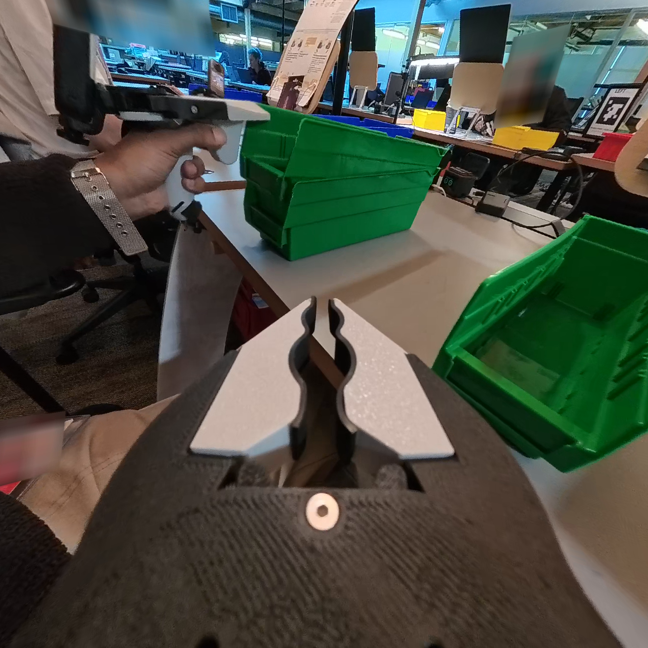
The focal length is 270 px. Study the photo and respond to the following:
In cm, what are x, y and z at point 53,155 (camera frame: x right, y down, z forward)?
(-24.7, -15.4, 24.9)

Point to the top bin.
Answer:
[350, 143]

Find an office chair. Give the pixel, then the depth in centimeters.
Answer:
[70,291], 131.2 centimeters

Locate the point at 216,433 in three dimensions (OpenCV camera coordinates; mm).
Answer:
(-27, 27, 68)

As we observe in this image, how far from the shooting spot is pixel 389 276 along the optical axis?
0.366m

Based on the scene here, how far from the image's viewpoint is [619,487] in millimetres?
187

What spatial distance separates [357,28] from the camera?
2.076 m

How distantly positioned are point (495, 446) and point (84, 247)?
1.201 ft

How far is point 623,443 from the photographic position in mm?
139

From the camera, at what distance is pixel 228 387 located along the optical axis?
0.080 metres

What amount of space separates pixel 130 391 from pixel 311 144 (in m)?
1.078

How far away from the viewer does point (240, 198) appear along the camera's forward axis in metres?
0.525

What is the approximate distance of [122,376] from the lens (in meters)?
1.029

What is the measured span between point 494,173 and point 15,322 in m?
2.639

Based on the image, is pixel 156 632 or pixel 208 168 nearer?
pixel 156 632

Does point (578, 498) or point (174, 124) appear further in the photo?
point (174, 124)

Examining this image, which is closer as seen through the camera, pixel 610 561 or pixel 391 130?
pixel 610 561

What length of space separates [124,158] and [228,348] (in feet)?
3.177

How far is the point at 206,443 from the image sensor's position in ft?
0.215
